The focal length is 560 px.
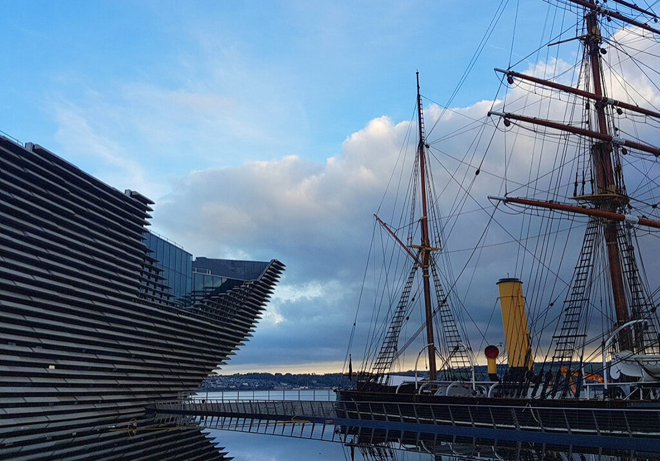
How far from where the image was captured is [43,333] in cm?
2955

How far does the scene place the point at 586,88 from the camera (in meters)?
32.3

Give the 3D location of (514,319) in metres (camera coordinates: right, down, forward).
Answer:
(9.49, 4.57, 28.94)

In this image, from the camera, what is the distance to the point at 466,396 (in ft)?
75.6

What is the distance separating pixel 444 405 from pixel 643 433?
7756 millimetres

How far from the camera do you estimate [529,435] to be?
18.5 metres

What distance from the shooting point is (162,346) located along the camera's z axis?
4034cm

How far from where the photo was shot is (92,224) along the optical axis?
33531 millimetres

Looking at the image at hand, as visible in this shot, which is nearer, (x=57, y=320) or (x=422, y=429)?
(x=422, y=429)

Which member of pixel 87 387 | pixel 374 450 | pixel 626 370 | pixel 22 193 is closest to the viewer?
pixel 626 370

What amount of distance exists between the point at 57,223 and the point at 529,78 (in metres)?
26.9

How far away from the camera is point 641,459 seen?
1631 centimetres

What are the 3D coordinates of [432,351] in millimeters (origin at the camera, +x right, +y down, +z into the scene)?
(5950, 7032, 32469)

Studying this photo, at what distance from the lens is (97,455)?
23578mm

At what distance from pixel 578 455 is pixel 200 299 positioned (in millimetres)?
35344

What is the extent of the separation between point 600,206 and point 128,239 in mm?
28388

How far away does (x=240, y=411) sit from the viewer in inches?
1499

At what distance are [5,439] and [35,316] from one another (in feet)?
19.8

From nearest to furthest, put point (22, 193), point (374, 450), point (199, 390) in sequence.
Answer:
point (374, 450)
point (22, 193)
point (199, 390)

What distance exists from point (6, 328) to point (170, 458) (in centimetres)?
1121

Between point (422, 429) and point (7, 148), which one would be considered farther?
point (7, 148)

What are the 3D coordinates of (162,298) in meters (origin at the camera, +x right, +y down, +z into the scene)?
(-12.39, 5.02, 41.41)

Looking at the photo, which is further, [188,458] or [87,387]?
[87,387]
